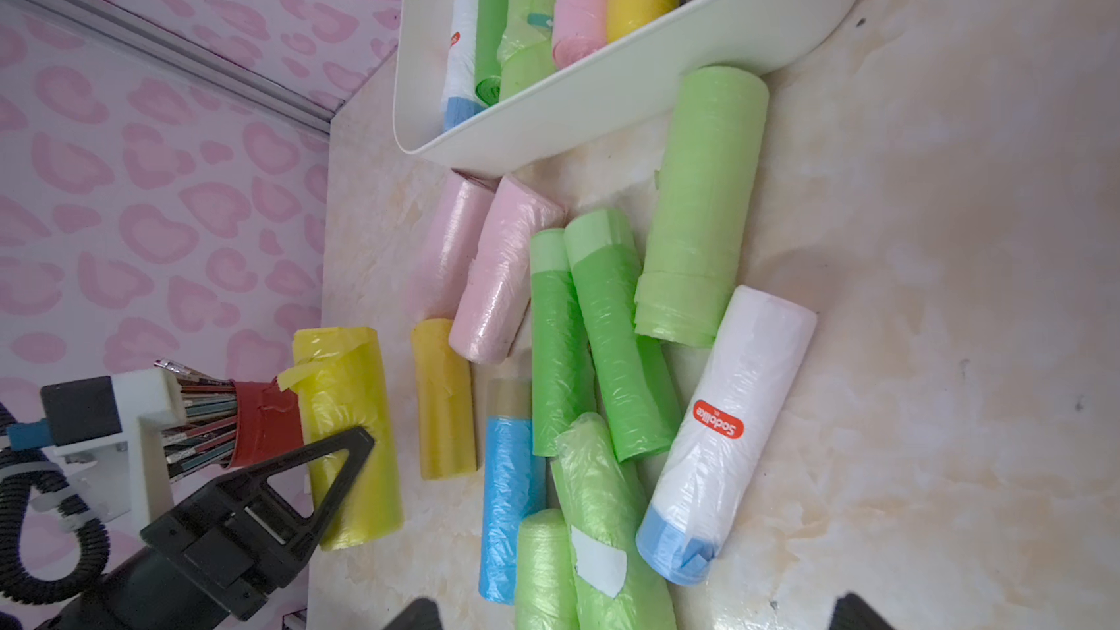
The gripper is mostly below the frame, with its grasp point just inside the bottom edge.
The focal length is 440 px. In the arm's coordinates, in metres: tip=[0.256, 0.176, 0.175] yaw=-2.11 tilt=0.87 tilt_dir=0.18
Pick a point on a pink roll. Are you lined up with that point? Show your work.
Pink roll: at (524, 213)
Going straight down, the gripper lands at: (830, 521)
Error right in the picture ~ -0.184 m
Error up in the picture ~ 0.188 m
Picture right, in the arm's axes = (cos(yaw), sin(yaw)) = (cos(-2.11), sin(-2.11)) = (-0.513, -0.858)
Picture up, in the arm's axes = (-sin(yaw), cos(yaw)) = (0.858, -0.513)
Move = error right * picture right + error up * picture up = -0.184 * (-0.513, -0.858) + 0.188 * (0.858, -0.513) = (0.256, 0.061) m
Target = tip + move = (0.256, 0.176) + (0.256, 0.061) = (0.512, 0.237) m
Length of the move = sqrt(0.256**2 + 0.061**2) = 0.263 m
Lined up (within 0.02 m)? 0.263 >= 0.02, so no
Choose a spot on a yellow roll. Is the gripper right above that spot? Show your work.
Yellow roll: at (445, 400)
Going straight down, the gripper lands at: (830, 521)
Error right in the picture ~ -0.288 m
Error up in the picture ~ 0.068 m
Picture right, in the arm's axes = (cos(yaw), sin(yaw)) = (cos(-2.11), sin(-2.11)) = (-0.513, -0.858)
Picture up, in the arm's axes = (-sin(yaw), cos(yaw)) = (0.858, -0.513)
Move = error right * picture right + error up * picture up = -0.288 * (-0.513, -0.858) + 0.068 * (0.858, -0.513) = (0.206, 0.212) m
Target = tip + move = (0.256, 0.176) + (0.206, 0.212) = (0.462, 0.388) m
Length of the move = sqrt(0.206**2 + 0.212**2) = 0.296 m
Lined up (within 0.02 m)? 0.296 >= 0.02, so no
